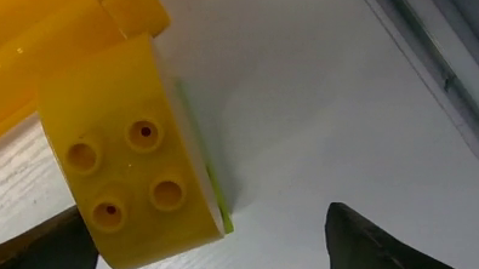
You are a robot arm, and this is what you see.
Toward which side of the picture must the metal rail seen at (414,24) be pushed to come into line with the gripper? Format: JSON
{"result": "left"}
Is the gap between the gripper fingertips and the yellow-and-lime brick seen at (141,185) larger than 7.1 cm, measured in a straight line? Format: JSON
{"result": false}
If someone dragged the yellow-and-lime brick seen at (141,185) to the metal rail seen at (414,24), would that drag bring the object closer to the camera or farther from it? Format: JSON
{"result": "farther"}
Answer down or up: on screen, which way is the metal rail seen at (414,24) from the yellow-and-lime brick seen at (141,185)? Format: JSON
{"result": "up"}
